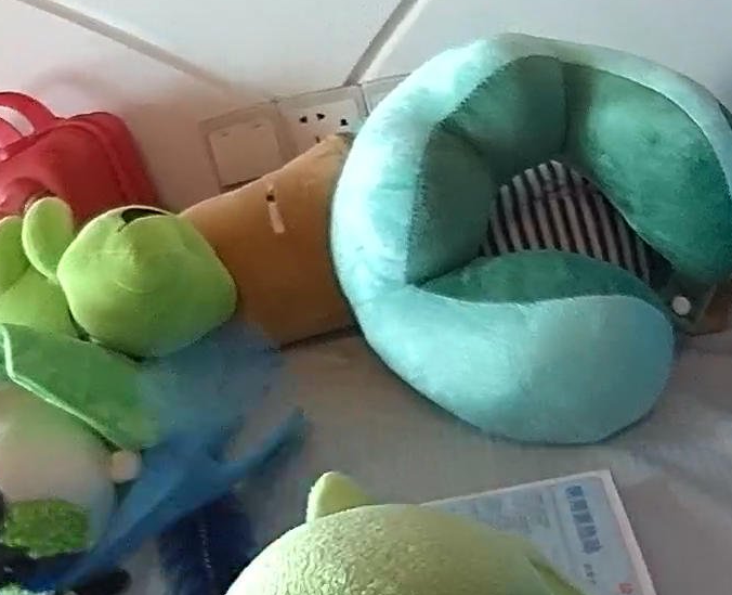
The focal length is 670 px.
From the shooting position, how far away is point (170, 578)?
372mm

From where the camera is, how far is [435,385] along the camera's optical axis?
40.7 cm

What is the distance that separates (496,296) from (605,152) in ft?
0.406

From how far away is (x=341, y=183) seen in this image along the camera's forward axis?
1.406ft

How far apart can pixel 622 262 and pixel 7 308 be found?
0.431 m

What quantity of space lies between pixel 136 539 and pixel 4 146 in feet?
1.388

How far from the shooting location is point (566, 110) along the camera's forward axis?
16.38 inches

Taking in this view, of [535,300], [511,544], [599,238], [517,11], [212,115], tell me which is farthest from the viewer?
[212,115]

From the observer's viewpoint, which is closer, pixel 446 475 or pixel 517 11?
pixel 446 475

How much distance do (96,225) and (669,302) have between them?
15.12 inches

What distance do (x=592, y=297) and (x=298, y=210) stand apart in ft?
0.780

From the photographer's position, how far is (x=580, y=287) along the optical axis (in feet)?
1.208

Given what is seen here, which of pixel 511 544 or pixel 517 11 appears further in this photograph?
pixel 517 11

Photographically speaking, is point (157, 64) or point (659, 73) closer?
point (659, 73)

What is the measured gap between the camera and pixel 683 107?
368 millimetres

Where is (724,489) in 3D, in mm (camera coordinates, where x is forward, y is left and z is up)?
(340, -211, -101)

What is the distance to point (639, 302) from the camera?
368mm

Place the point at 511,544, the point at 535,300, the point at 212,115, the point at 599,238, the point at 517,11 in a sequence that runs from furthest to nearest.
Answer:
the point at 212,115
the point at 517,11
the point at 599,238
the point at 535,300
the point at 511,544

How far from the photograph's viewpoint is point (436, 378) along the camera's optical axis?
0.403 meters

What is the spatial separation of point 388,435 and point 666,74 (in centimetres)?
30.8

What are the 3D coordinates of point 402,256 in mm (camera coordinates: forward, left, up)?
(396, -21, 25)

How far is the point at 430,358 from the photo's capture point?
40.0 centimetres

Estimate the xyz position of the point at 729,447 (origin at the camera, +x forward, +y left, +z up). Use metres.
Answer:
(0.366, -0.226, -0.081)
